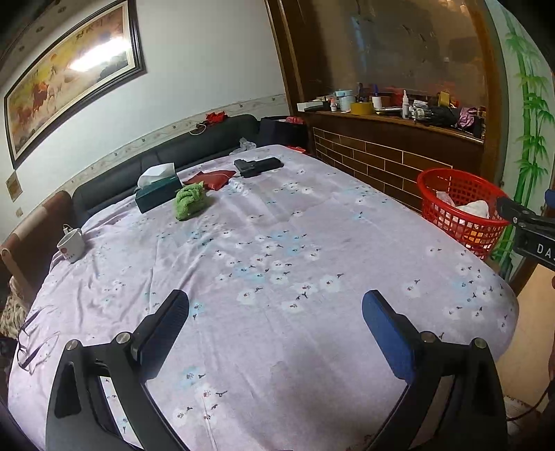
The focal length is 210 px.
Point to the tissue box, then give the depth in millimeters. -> 158,189, 523 mm
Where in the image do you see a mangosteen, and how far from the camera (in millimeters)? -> I can't tell, because I don't see any mangosteen.
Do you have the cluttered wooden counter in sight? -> yes
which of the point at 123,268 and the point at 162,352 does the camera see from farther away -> the point at 123,268
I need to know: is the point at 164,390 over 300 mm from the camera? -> no
